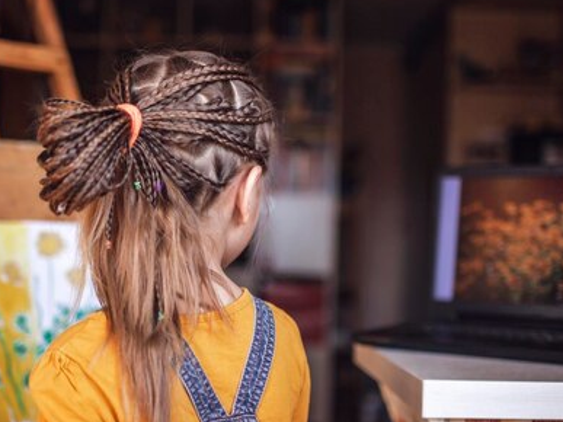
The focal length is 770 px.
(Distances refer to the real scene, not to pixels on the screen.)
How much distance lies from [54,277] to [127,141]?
616 millimetres

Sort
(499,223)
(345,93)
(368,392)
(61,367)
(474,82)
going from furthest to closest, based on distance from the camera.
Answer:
(345,93) → (474,82) → (368,392) → (499,223) → (61,367)

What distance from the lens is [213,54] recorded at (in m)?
0.90

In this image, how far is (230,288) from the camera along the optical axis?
3.01 ft

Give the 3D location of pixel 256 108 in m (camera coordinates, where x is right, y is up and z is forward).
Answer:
(-0.03, 0.12, 0.88)

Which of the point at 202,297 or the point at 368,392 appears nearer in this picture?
the point at 202,297

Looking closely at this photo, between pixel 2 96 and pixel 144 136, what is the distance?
7.40ft

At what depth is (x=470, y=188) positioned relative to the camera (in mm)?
1352

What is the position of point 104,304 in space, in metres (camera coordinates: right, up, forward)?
(-0.20, -0.11, 0.86)

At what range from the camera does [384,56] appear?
626cm

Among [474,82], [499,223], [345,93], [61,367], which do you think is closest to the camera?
[61,367]

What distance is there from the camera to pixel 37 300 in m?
1.32

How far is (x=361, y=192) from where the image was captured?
20.3 ft

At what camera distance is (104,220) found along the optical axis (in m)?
0.86

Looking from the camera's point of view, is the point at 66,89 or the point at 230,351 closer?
the point at 230,351

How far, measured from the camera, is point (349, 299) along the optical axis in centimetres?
608

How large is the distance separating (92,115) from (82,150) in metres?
0.04

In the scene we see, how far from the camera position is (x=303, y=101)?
14.0 ft

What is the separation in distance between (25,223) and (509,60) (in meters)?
3.81

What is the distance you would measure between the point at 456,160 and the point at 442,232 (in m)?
3.32

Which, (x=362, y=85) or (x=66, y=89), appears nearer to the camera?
(x=66, y=89)

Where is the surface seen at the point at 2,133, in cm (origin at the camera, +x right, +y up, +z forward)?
(-103, 29, 279)

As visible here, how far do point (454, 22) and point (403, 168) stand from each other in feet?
5.86
